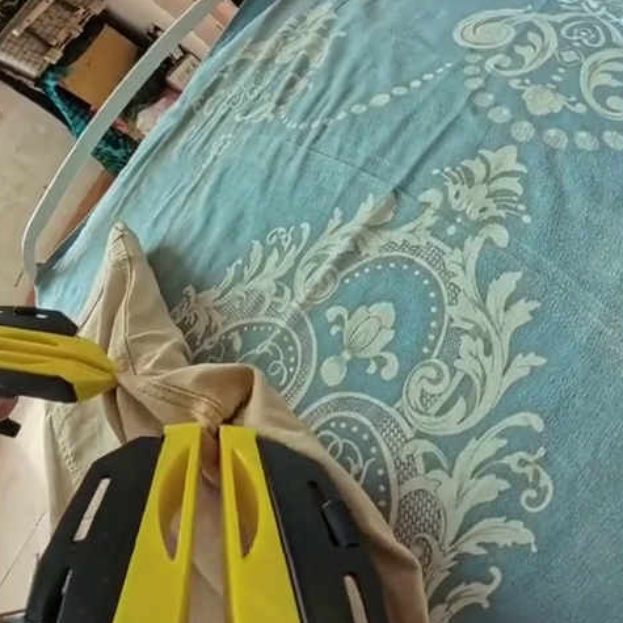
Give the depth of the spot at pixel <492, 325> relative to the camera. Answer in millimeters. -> 177 mm
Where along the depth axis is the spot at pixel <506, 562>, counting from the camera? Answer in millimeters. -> 123 mm
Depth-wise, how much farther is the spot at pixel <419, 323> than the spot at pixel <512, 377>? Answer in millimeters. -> 36 mm
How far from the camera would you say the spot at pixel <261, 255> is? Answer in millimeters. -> 286 mm
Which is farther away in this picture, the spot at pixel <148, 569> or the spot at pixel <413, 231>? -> the spot at pixel <413, 231>
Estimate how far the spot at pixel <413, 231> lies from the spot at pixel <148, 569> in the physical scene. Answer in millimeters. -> 219 mm
